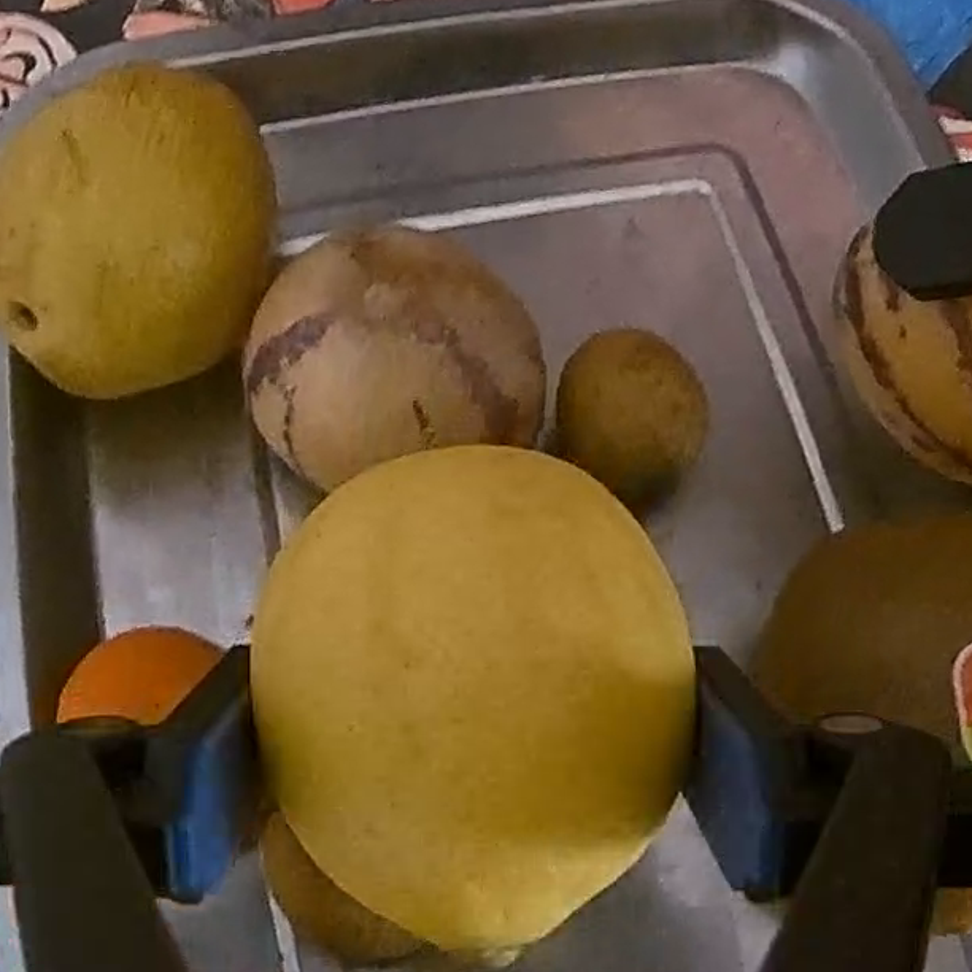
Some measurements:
Q: If the camera had to dodge the metal tray near 671,158, which way should it dodge, right or left?
A. right
B. left
A: B. left
Q: Which way, right or left, is the wrong direction to pan the camera to centre the metal tray near 671,158?
A. left
B. right
A: A. left
Q: Would the yellow-green fruit near 467,637 need a longer hook than the striped tan fruit near 388,343 to pull it in to the camera?
A. yes
B. no
A: B. no
Q: Pulled directly away from the camera, would the striped tan fruit near 388,343 lead the way ahead of the yellow-green fruit near 467,637?
A. no
B. yes
A: B. yes
